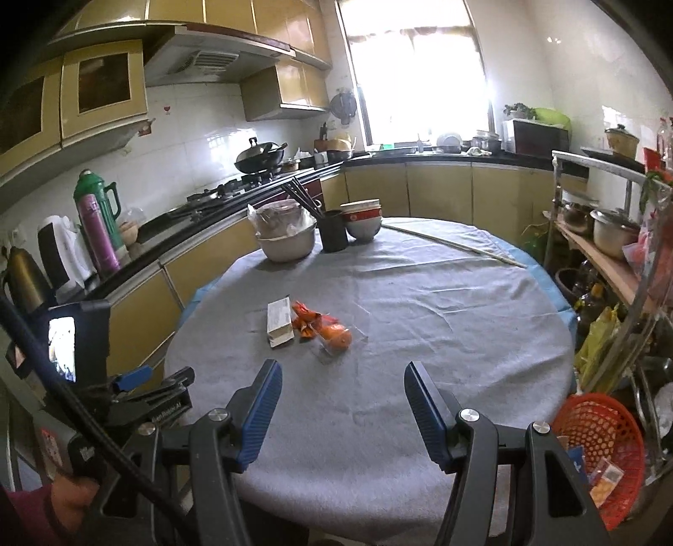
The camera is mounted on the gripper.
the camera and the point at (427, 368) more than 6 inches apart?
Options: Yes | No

Yes

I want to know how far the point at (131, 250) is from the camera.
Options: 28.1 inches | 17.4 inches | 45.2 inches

28.1 inches

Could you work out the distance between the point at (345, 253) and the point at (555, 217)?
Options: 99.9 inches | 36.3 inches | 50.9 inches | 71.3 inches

36.3 inches

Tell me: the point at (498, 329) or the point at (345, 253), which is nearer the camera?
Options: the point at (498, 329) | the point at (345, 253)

the point at (498, 329)

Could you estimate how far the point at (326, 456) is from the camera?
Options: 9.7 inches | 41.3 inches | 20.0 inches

9.7 inches

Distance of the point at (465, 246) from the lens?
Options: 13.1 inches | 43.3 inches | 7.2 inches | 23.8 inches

23.8 inches

